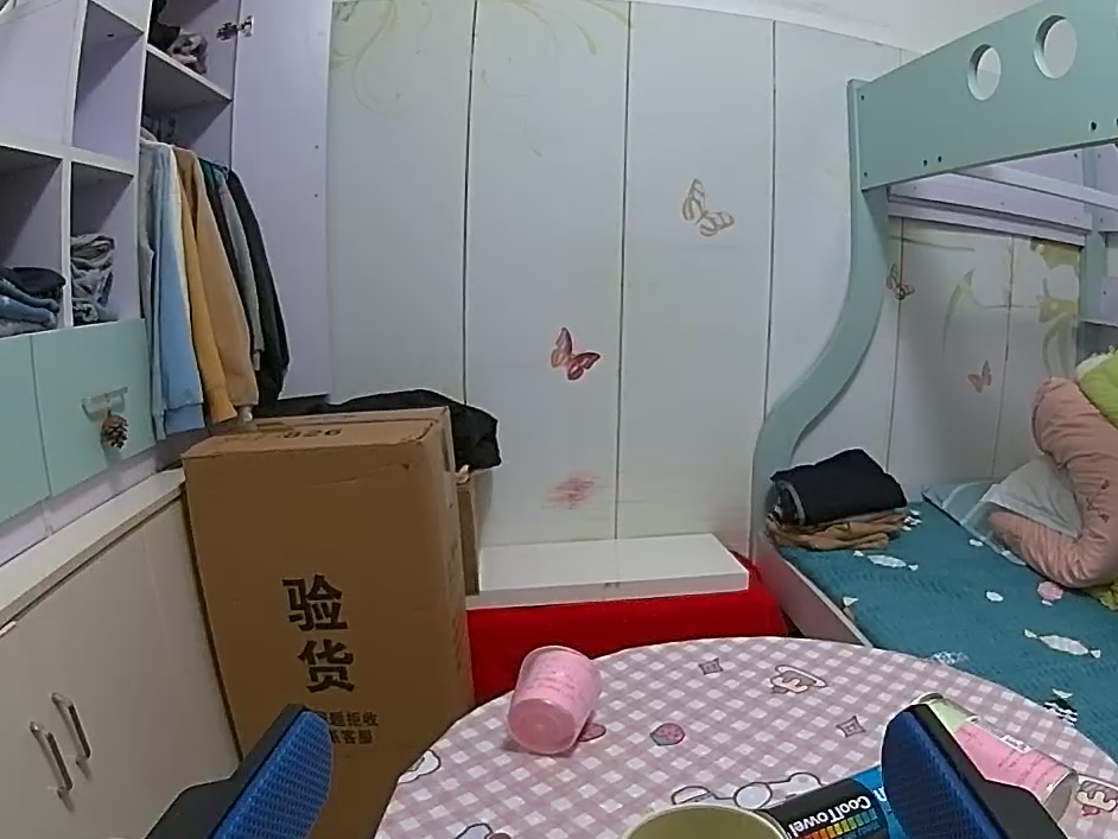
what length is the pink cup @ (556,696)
The longest side of the pink cup @ (556,696) is approximately 8.7 centimetres.

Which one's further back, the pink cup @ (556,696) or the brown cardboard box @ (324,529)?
From the camera's viewpoint, the farther of the pink cup @ (556,696) and the brown cardboard box @ (324,529) is the brown cardboard box.

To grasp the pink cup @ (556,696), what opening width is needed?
The width of the pink cup @ (556,696) is 6.1 centimetres.

